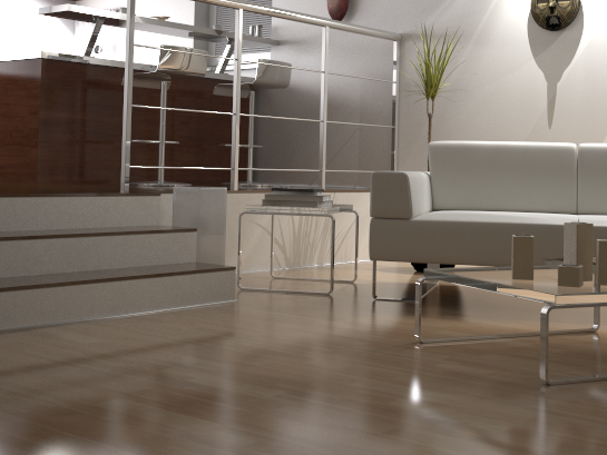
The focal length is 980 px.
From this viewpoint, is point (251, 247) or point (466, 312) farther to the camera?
point (251, 247)

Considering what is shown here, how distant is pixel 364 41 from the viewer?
662cm

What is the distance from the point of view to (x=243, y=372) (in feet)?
9.35

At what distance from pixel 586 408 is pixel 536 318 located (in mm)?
1503

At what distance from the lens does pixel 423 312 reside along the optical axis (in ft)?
13.5

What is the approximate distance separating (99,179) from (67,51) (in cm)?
292

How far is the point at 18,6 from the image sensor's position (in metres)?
8.27

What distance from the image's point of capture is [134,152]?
21.0 ft

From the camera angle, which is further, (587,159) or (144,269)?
(587,159)

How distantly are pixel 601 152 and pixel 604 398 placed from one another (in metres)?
2.28

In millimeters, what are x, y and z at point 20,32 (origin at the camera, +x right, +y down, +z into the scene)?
(-2435, -1677, 8310)

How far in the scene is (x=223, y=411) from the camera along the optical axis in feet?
7.90

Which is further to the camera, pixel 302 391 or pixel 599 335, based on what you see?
pixel 599 335

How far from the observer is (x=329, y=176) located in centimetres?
687

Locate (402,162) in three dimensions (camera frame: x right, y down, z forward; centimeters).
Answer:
(66, -43, 646)

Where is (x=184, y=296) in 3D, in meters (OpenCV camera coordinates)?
(-0.49, 0.28, 4.05)

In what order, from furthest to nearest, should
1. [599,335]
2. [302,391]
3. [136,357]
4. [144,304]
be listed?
[144,304] > [599,335] > [136,357] > [302,391]

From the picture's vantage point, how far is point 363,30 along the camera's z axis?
6.10 meters

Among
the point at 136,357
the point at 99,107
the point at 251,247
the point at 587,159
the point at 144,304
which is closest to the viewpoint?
the point at 136,357

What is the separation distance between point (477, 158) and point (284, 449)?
2.95m

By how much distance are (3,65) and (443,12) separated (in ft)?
9.22

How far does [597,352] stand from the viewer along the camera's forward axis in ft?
10.8

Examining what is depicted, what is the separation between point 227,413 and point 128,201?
86.9 inches
